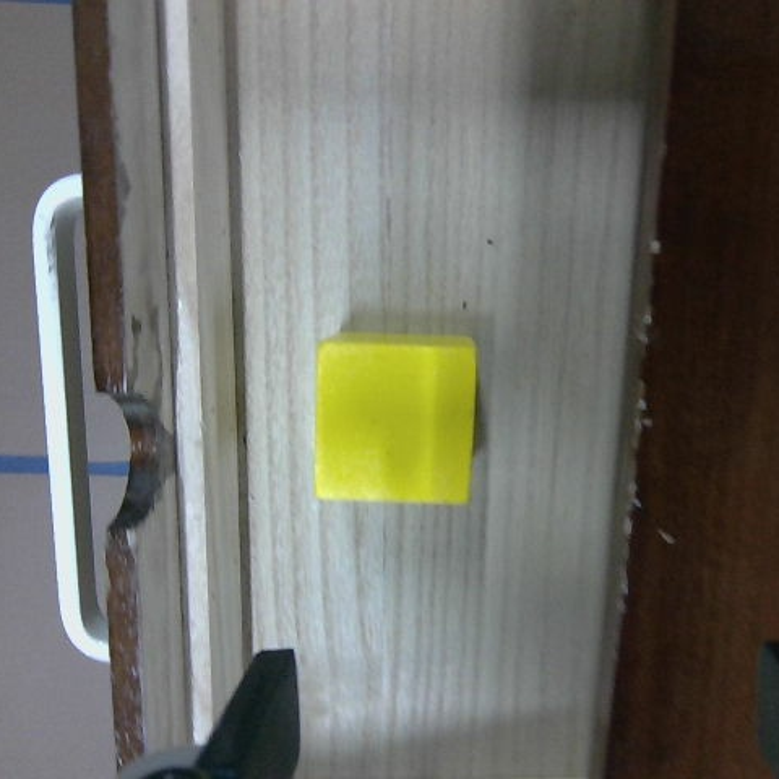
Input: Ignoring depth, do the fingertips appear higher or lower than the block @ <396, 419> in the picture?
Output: Lower.
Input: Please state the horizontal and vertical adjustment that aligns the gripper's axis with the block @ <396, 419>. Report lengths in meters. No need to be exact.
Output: Left: 0.03 meters, up: 0.04 meters.
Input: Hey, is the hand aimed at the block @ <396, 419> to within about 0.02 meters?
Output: Nope.
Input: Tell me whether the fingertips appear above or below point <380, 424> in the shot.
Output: Below.
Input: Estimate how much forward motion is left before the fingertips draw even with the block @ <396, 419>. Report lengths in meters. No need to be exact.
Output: Approximately 0.08 meters.
